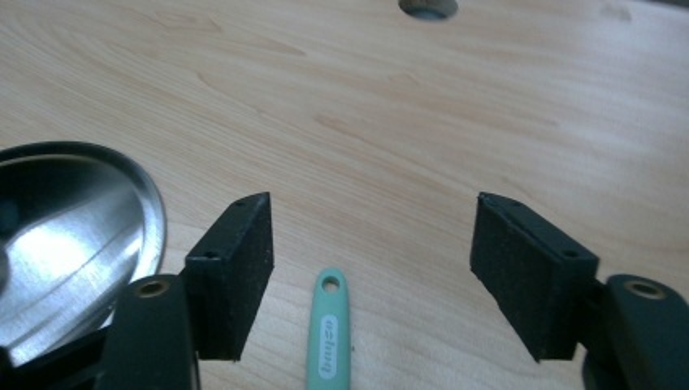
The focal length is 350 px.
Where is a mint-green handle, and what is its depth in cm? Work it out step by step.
Position in the image: (329, 330)
Opposite edges: (311, 329), (348, 329)
Size in the image = 348 - 311 = 37 px
Actual size ~ 1.6 cm
Depth = focal length * actual size / size in the image = 350 * 1.6 / 37 = 15.1 cm
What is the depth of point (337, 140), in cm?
21.2
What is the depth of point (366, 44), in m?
0.262
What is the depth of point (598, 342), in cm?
6.6
